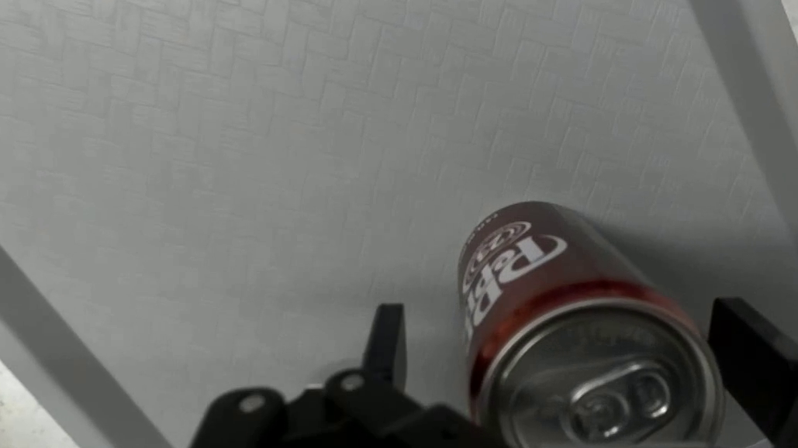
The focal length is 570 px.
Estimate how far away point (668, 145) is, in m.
0.21
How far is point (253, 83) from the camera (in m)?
0.20
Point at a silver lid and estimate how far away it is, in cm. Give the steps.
Location: (606, 383)
Opposite edges: (486, 384), (715, 365)
Apparent size = √((715 − 486)² + (384 − 365)²) = 230 px
True size ≈ 5.1 cm
Distance from the camera = focal length × true size ÷ apparent size = 570 × 5.1 ÷ 230 = 12.6 cm
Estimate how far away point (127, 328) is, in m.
0.23
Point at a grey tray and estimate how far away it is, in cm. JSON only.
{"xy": [240, 150], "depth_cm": 21.0}
